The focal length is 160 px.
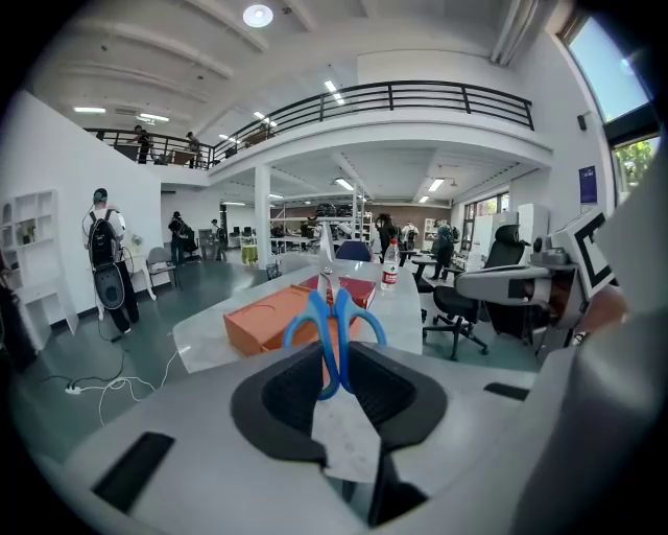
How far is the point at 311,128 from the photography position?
217.7 centimetres

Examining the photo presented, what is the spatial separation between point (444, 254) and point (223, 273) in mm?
5323

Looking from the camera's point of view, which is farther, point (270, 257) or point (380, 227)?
point (270, 257)

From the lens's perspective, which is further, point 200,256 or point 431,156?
point 200,256

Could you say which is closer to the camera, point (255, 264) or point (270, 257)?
point (270, 257)

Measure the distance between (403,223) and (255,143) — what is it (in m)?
4.999

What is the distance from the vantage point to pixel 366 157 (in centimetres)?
299.5

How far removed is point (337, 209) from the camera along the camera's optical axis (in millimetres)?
2693

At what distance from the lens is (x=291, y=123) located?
2.554 m

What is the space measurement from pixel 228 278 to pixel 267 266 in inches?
35.66

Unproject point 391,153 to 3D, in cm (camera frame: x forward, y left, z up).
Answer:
(266.4, -116.6, 229.6)

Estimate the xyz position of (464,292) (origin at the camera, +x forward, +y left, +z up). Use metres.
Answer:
(0.152, -0.153, -0.029)

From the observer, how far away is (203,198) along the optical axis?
12.461 feet

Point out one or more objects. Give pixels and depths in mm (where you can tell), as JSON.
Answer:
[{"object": "orange box", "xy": [273, 318], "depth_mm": 342}, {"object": "scissors", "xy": [334, 332]}]

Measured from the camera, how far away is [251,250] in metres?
3.977

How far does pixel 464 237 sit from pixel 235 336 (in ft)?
21.406

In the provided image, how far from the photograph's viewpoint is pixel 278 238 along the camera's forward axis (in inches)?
124.98

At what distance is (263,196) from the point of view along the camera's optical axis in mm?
2970
